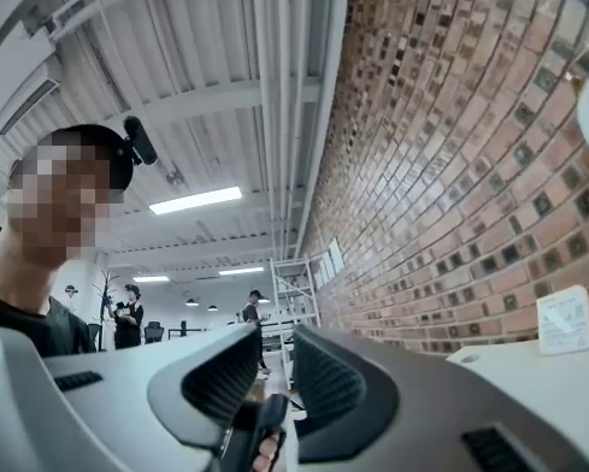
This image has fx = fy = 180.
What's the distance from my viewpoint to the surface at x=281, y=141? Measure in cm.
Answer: 160.9cm.
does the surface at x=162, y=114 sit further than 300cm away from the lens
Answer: No.
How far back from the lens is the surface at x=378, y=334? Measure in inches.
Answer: 41.0in.
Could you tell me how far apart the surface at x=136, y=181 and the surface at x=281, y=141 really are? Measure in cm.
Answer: 210.3cm.
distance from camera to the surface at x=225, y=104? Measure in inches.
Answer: 53.3in.
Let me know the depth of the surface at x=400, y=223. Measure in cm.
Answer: 79.2cm.
